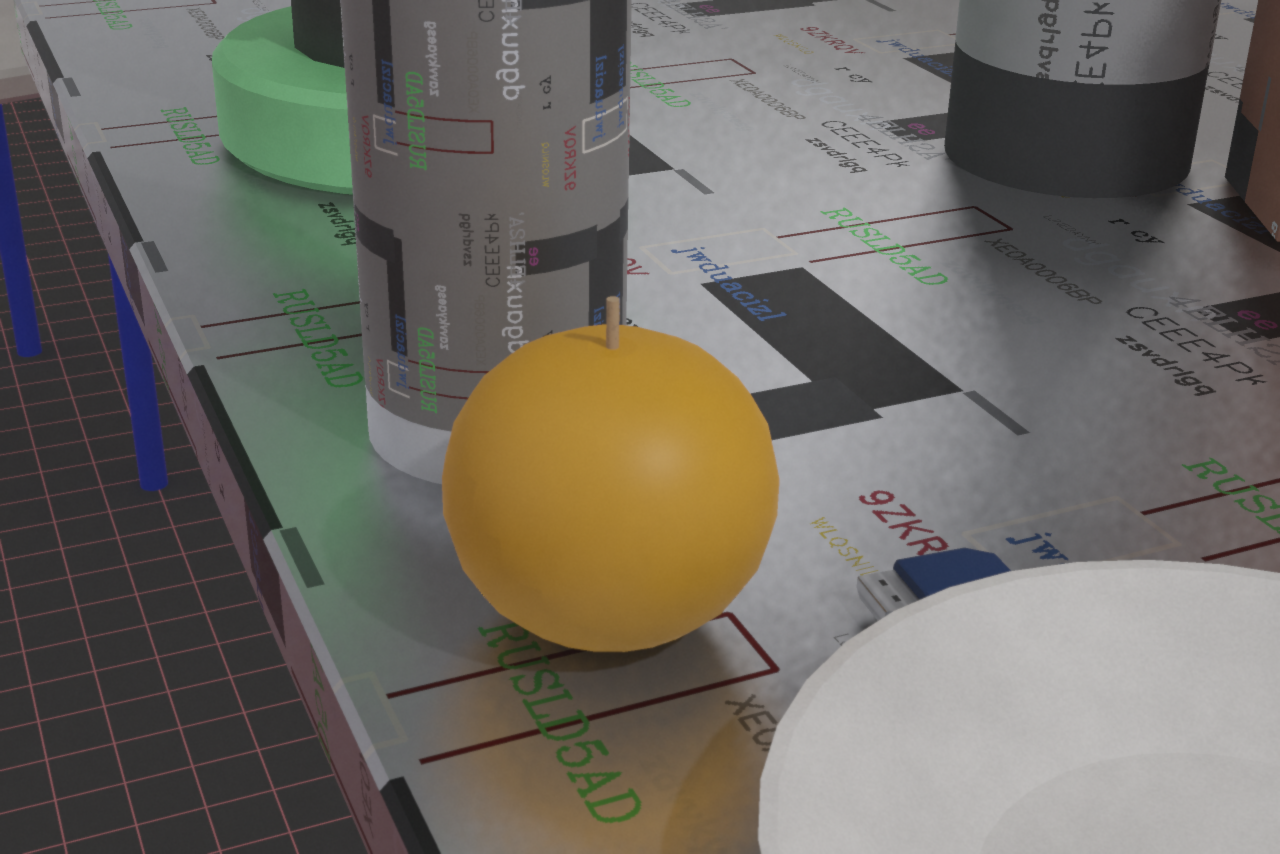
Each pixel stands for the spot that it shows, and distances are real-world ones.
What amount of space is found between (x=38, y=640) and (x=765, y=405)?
4.115ft

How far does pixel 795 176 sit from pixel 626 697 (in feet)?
0.997

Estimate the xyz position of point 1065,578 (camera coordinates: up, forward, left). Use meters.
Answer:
(-0.030, 0.339, -0.084)

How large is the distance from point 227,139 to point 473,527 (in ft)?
1.045

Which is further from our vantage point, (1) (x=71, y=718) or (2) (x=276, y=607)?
(1) (x=71, y=718)

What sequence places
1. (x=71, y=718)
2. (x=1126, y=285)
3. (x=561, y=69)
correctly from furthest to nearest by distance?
(x=71, y=718) > (x=1126, y=285) > (x=561, y=69)

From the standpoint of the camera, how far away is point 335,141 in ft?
1.860

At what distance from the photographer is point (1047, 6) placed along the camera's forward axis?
0.564 metres

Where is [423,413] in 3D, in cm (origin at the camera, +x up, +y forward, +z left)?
(0.3, 40.4, 5.1)

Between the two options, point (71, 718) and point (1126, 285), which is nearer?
point (1126, 285)

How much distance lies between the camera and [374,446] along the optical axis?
42.5cm

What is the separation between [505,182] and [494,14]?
0.037 m

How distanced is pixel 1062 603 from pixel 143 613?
137.1cm

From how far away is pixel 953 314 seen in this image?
1.650ft

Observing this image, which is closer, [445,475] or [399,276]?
[445,475]

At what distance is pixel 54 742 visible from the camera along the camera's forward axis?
1.423m

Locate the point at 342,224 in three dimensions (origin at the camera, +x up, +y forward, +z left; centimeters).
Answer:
(6.5, 55.6, 9.6)

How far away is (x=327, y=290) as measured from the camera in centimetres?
51.0

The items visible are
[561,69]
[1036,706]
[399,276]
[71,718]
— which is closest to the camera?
[1036,706]

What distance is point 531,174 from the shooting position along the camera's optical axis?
374 millimetres

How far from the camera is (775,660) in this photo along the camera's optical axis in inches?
13.84

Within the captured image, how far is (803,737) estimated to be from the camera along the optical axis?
0.295 metres

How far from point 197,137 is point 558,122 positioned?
0.296 m
